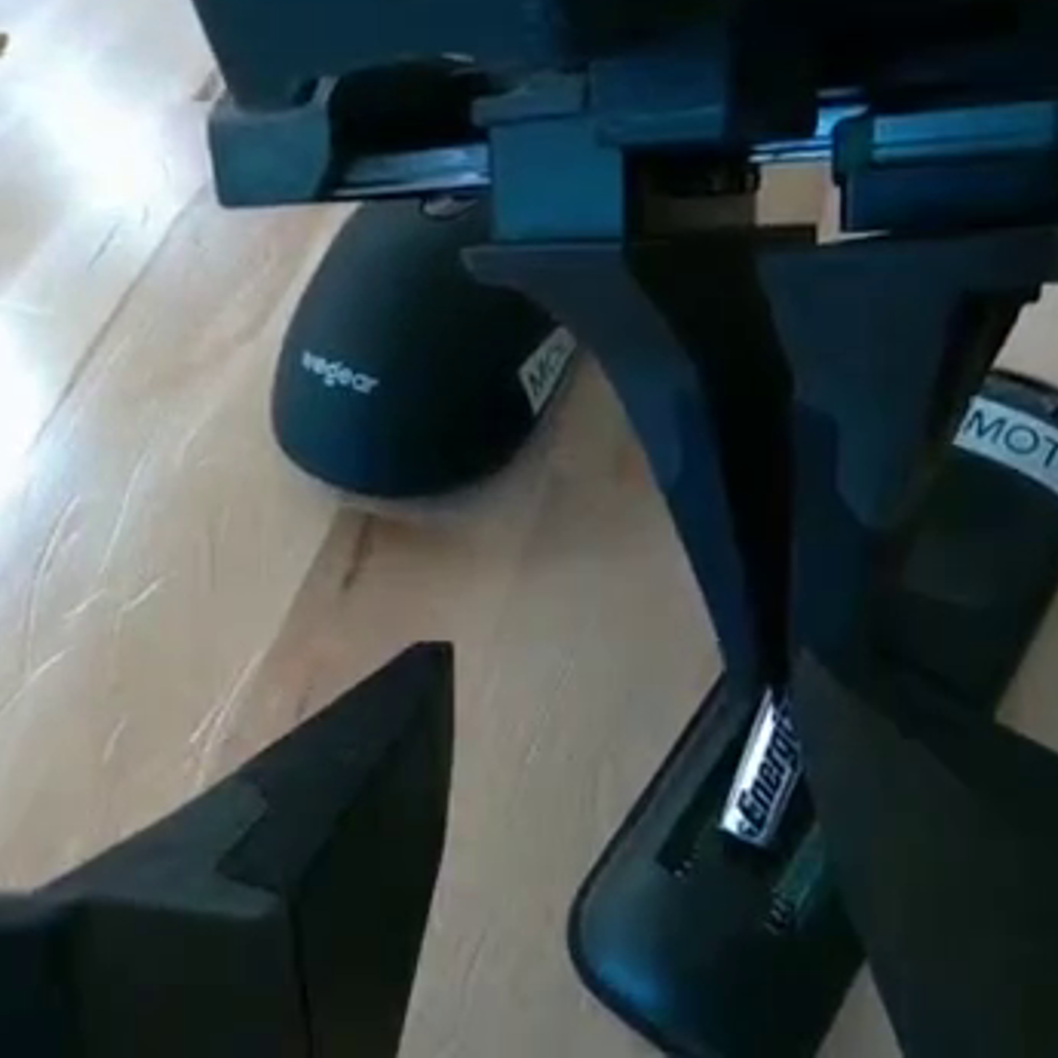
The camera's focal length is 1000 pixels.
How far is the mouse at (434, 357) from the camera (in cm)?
21.8
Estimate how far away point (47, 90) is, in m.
0.341
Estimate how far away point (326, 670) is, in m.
0.204
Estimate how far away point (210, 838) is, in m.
0.063
